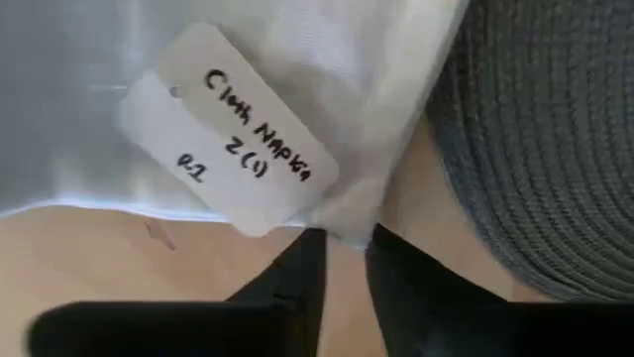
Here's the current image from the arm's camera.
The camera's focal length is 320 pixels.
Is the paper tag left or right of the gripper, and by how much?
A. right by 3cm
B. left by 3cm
B
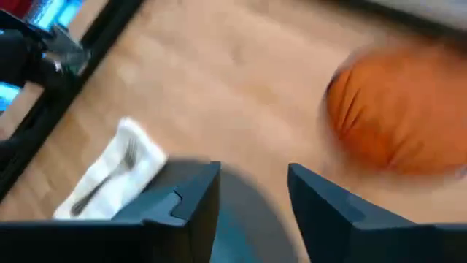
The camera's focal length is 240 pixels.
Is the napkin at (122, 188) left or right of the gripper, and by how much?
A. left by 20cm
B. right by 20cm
A
